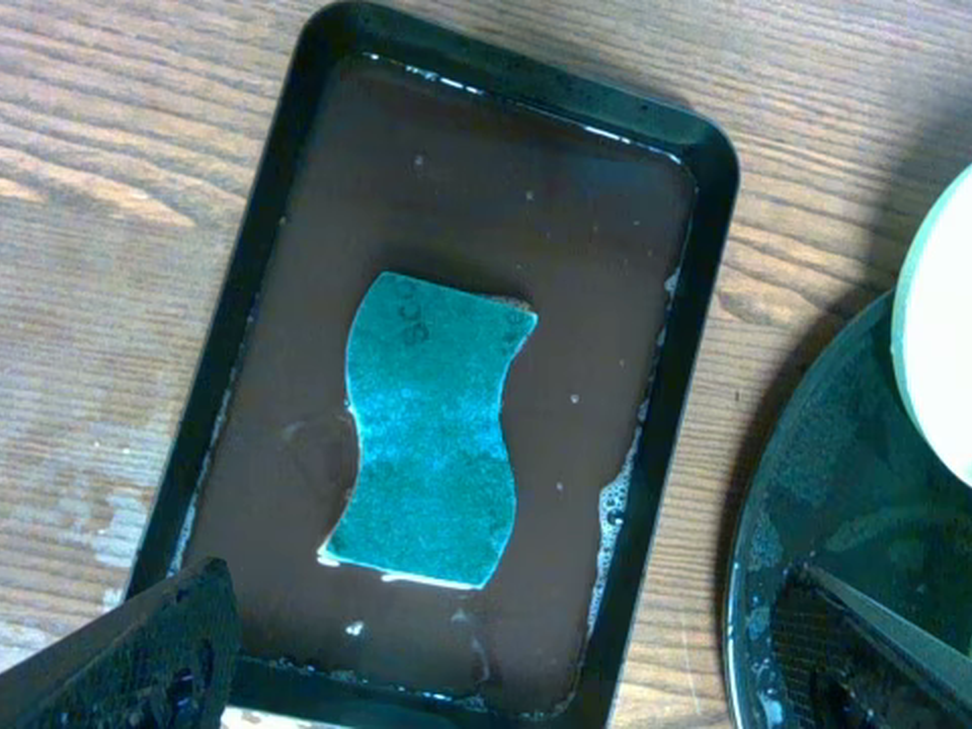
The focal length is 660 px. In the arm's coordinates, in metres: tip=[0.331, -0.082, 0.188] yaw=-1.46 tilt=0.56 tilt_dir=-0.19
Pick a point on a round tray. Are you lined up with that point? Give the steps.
Round tray: at (827, 466)
Where the gripper would land: (423, 478)
Offset right in the picture ≈ 0.190 m
Offset up in the picture ≈ 0.004 m
Picture right, in the arm's axes = (cos(yaw), sin(yaw)) = (cos(-1.46), sin(-1.46)) = (0.111, -0.994)
Picture up, in the arm's axes = (-sin(yaw), cos(yaw)) = (0.994, 0.111)
Move = offset right × picture right + offset up × picture up = 0.190 × (0.111, -0.994) + 0.004 × (0.994, 0.111) = (0.025, -0.188) m
New position = tip + move = (0.331, -0.082) + (0.025, -0.188) = (0.356, -0.270) m
Length of the move = √(0.025² + (-0.188)²) = 0.190 m
Lined up (within 0.02 m)? 0.190 ≥ 0.02, so no
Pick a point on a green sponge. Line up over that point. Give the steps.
Green sponge: at (432, 438)
Where the gripper would land: (423, 478)
Offset right in the picture ≈ 0.004 m
Offset up in the picture ≈ 0.018 m
Picture right, in the arm's axes = (cos(yaw), sin(yaw)) = (cos(-1.46), sin(-1.46)) = (0.111, -0.994)
Picture up, in the arm's axes = (-sin(yaw), cos(yaw)) = (0.994, 0.111)
Move = offset right × picture right + offset up × picture up = 0.004 × (0.111, -0.994) + 0.018 × (0.994, 0.111) = (0.018, -0.002) m
New position = tip + move = (0.331, -0.082) + (0.018, -0.002) = (0.349, -0.084) m
Length of the move = √(0.018² + (-0.002)²) = 0.018 m
Already lined up (within 0.02 m)? 0.018 < 0.02, so yes
